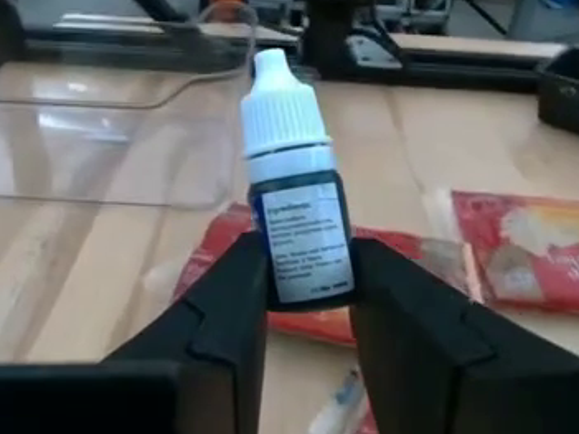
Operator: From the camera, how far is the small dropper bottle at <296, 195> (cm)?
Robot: around 9.9 cm
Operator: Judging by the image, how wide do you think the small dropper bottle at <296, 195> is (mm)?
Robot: around 17 mm
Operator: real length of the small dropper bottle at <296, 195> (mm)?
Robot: around 53 mm
